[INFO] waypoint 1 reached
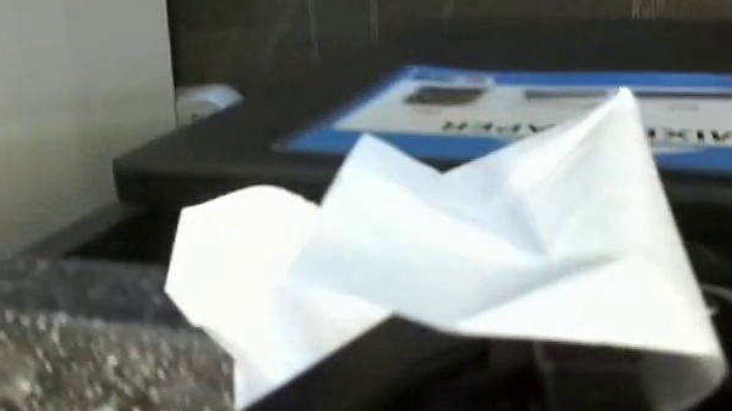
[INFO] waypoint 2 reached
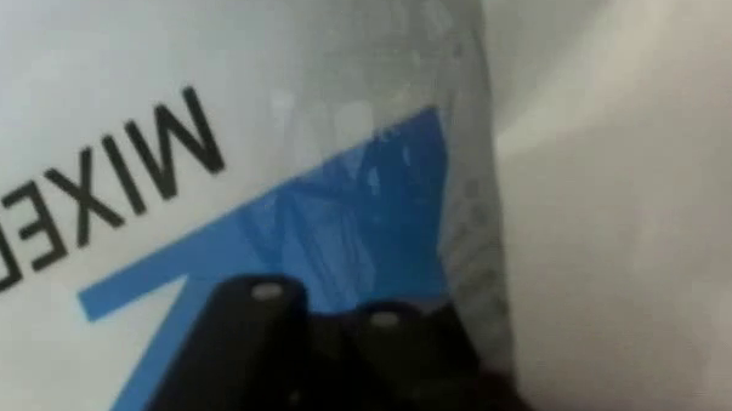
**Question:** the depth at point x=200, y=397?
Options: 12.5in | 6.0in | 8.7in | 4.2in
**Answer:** 4.2in

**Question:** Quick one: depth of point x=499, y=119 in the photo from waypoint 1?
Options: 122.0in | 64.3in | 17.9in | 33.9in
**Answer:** 17.9in

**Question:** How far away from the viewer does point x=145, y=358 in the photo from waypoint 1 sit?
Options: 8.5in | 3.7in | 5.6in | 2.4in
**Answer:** 8.5in

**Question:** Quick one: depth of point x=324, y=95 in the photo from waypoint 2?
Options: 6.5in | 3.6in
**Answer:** 6.5in

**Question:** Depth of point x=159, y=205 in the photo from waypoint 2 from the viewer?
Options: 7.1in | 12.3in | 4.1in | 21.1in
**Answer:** 7.1in

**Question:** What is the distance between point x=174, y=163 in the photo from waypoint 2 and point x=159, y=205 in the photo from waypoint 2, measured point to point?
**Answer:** 0.4in

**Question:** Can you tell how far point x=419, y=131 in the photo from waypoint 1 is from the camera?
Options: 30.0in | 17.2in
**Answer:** 17.2in

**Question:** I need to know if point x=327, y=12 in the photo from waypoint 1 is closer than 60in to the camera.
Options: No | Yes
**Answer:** Yes

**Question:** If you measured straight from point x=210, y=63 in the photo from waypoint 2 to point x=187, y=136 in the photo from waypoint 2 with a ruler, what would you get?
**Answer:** 0.6in

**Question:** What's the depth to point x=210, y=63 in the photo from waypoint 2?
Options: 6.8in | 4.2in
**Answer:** 6.8in

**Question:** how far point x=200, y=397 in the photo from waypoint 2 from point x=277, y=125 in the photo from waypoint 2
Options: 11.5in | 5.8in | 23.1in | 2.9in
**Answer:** 2.9in

